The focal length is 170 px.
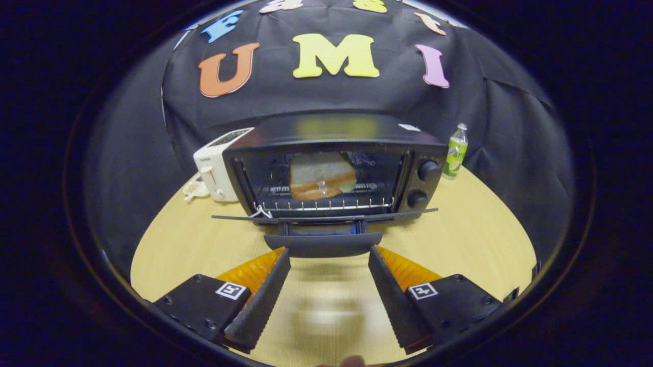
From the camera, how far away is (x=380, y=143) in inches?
7.78

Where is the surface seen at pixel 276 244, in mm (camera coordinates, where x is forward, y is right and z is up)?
(151, -53, -62)

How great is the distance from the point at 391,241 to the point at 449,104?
2.665 ft

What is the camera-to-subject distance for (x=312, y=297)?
7.63 inches

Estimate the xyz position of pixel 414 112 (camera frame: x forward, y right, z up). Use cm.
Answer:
(58.8, 36.4, 38.9)

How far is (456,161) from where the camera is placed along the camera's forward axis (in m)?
0.39

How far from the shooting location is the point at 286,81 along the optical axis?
0.49m

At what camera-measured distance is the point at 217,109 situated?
51.3 cm

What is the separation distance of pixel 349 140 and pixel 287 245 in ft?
0.50

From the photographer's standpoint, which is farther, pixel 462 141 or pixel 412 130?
pixel 462 141

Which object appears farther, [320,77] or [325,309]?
[320,77]

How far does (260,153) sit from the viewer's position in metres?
0.20

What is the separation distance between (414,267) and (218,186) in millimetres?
412

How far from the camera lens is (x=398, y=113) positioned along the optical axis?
0.59m

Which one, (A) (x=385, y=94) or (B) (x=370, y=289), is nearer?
(B) (x=370, y=289)

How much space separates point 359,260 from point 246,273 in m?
0.20

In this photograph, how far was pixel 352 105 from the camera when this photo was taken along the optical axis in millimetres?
562
